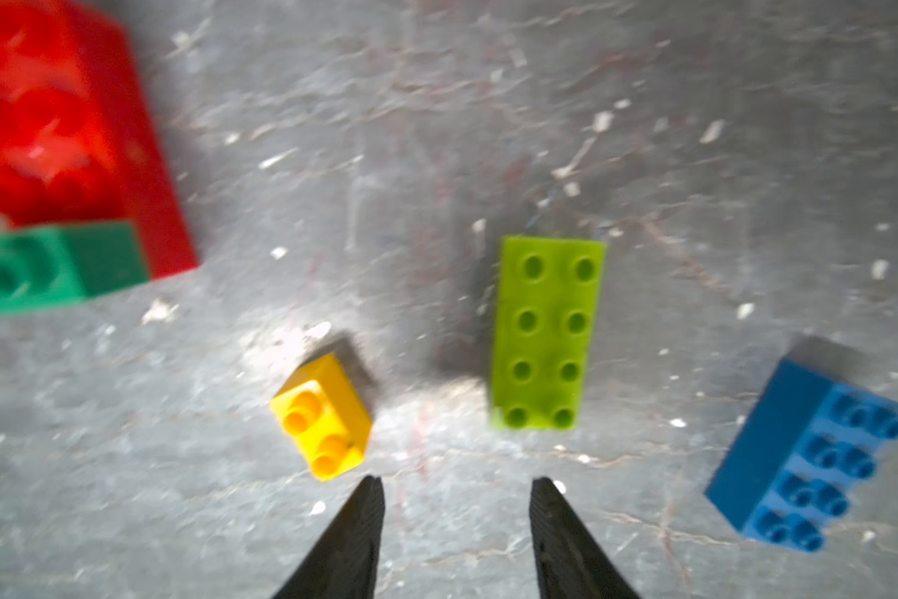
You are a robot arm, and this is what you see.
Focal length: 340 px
side shift to align with the yellow brick near column 317, row 408: 46 mm to the left
vertical end effector jog to the yellow brick near column 317, row 408 in wrist frame: 13 mm up
wrist-cam vertical offset from the gripper's centerline to the lime-green brick near column 550, row 271: 49 mm up
